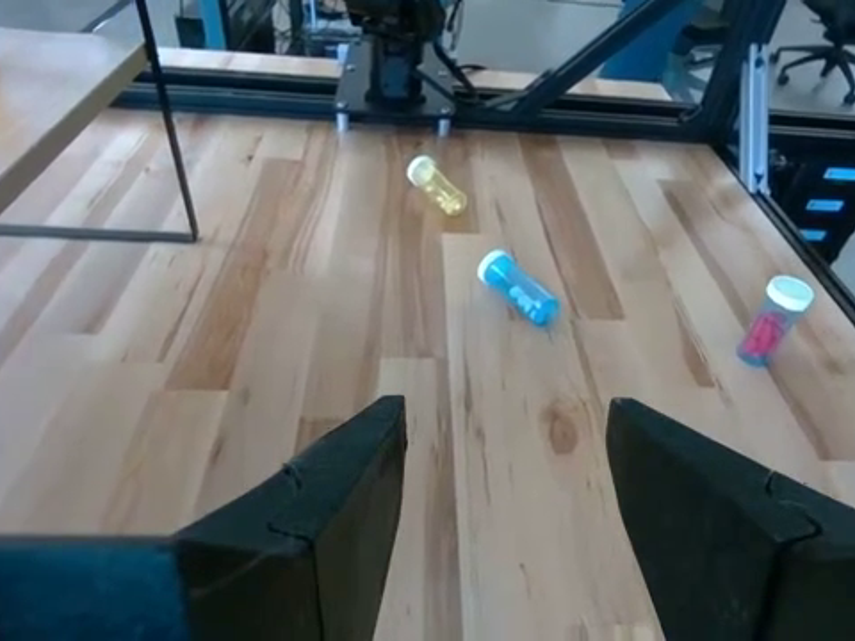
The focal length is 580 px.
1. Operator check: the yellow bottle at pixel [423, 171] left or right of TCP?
left
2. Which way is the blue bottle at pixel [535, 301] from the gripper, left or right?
right
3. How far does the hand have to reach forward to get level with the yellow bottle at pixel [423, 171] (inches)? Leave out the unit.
17.2
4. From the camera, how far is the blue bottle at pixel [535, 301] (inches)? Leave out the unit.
16.0
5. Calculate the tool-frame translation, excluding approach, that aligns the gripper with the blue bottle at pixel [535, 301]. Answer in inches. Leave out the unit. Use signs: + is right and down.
1.5, 2.7
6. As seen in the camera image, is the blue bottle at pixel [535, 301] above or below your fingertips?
above
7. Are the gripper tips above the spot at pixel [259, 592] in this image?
yes
